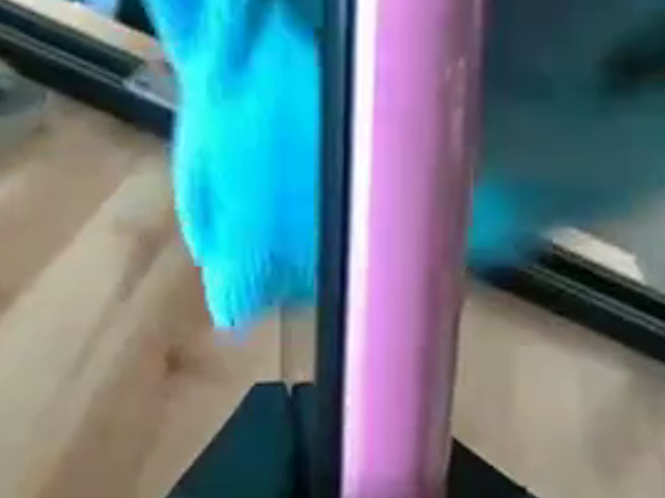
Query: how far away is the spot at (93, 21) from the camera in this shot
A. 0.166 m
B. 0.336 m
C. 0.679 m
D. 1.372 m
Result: C
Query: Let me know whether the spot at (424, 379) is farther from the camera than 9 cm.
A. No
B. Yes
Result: A
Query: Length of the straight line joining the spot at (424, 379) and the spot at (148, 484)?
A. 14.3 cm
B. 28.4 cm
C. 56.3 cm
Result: B
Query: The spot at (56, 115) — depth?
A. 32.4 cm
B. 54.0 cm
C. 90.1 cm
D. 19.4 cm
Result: B
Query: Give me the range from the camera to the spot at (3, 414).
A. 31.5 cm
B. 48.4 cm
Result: A
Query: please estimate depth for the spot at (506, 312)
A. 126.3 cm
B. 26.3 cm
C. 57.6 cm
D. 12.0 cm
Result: C
